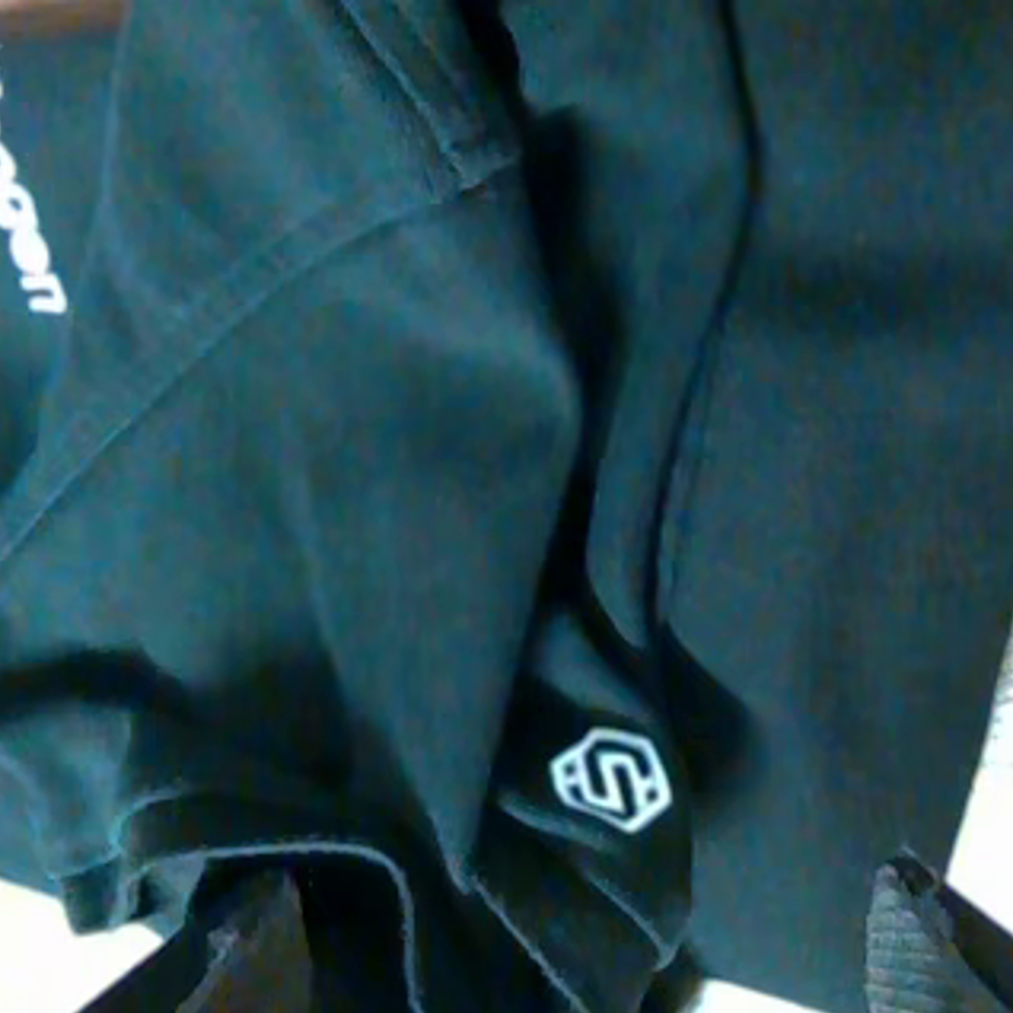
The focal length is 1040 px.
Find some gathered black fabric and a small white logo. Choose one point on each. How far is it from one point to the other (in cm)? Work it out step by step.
Gathered black fabric: at (323, 425), depth ≈ 18.5 cm
Small white logo: at (613, 785), depth ≈ 18.3 cm
Gap in the image plane ≈ 8.2 cm
Depth gap = 18.5 - 18.3 = 0.2 cm
Total distance = sqrt(gap in the image plane^2 + depth gap^2) = sqrt(8.2^2 + 0.2^2) = 8.2 cm
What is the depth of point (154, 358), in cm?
19.2
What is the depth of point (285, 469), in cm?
19.2
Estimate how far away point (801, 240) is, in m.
0.158
